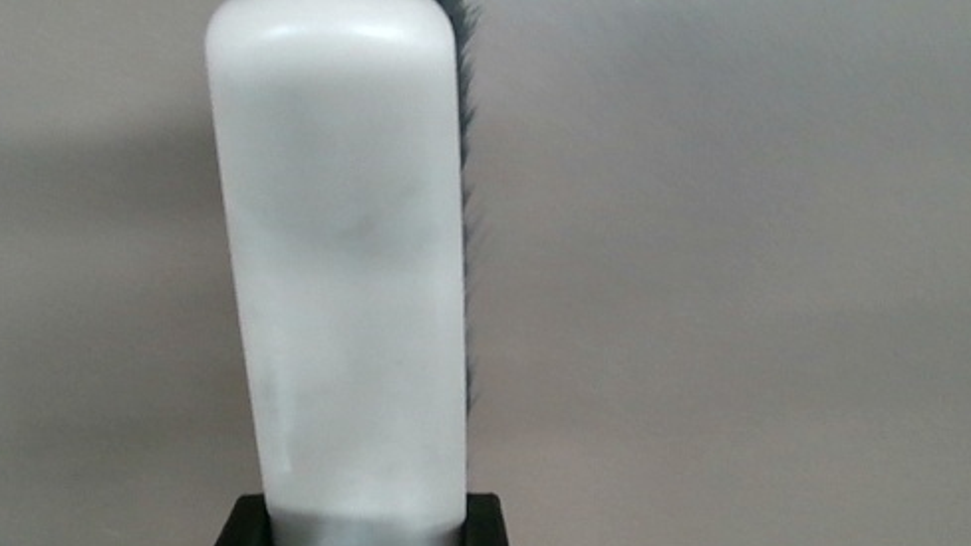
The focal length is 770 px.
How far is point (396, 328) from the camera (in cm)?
13.7
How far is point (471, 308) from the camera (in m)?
0.206
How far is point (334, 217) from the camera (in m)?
0.130
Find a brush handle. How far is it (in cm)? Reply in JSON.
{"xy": [330, 64], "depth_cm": 12.5}
